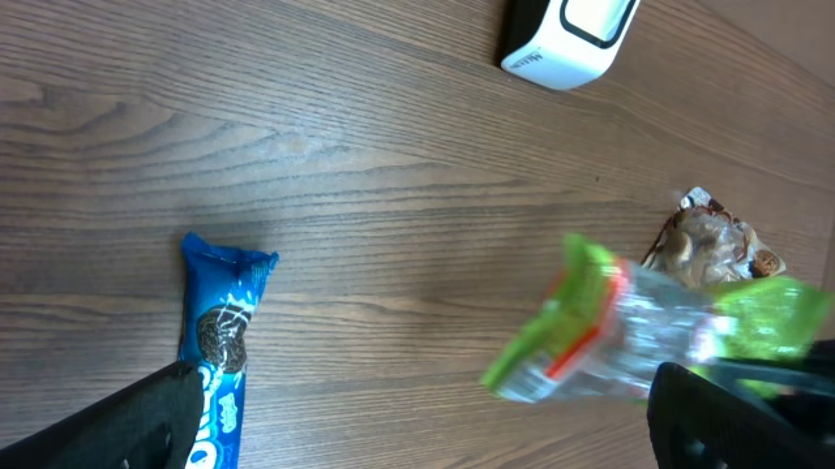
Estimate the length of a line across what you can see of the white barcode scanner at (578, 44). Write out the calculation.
Actual size ≈ 10.1 cm
Endpoints: (502, 44), (620, 44)
Size in the image = 620 - 502 = 118 px
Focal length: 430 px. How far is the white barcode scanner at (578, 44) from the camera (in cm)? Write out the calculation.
Depth = focal length × actual size / size in the image = 430 × 10.1 / 118 = 36.8 cm
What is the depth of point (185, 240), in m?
0.269
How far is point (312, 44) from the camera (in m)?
0.310
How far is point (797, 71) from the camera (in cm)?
65.8
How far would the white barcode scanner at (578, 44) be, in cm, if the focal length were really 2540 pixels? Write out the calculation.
Depth = focal length × actual size / size in the image = 2540 × 10.1 / 118 = 217.4 cm
